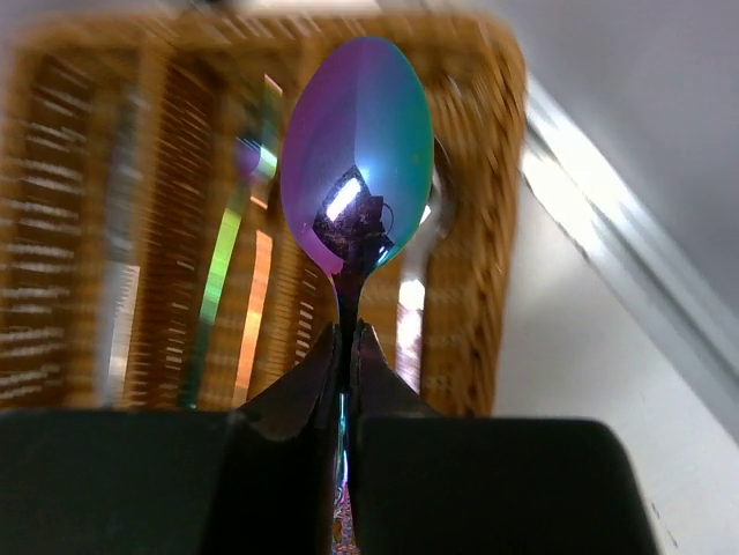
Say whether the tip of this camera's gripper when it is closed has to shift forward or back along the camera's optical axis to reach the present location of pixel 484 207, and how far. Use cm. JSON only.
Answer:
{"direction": "forward", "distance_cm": 6.1}

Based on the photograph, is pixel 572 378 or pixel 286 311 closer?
pixel 286 311

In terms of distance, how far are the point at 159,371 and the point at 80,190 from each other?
139 millimetres

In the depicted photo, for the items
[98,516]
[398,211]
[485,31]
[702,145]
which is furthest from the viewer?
[702,145]

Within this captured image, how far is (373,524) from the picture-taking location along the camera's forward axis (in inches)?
1.16

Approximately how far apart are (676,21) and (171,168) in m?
0.291

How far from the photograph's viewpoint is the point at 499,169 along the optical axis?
204 millimetres

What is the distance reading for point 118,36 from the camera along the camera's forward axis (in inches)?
9.70

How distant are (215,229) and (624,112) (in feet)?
0.822

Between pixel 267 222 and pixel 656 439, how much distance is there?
0.255 metres

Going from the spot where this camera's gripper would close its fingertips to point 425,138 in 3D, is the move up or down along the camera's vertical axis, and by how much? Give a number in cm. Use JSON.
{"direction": "up", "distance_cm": 6.0}

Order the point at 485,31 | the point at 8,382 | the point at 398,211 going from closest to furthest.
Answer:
the point at 398,211 < the point at 485,31 < the point at 8,382

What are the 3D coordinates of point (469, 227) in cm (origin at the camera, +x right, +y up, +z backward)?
(5.5, 3.2, -25.2)

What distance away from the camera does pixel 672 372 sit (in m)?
0.243

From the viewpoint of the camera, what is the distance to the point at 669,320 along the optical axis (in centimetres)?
25.1

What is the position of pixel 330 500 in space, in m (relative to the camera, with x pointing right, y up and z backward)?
(-0.006, -0.034, -0.070)

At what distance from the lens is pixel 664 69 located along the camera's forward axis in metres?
0.244

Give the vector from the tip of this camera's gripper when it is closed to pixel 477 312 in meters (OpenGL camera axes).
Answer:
(0.056, 0.003, -0.060)

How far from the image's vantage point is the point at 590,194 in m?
0.255

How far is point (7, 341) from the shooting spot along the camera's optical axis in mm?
267

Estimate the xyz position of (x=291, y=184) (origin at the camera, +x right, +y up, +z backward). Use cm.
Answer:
(-2.3, 2.9, -13.2)

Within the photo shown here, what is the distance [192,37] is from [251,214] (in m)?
0.101

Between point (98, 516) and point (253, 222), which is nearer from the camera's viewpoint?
point (98, 516)

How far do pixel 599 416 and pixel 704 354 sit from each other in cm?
6.7

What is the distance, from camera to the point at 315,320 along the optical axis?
0.259 metres

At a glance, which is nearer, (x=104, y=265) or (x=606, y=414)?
(x=606, y=414)

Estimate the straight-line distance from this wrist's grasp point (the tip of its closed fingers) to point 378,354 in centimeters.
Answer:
3.6
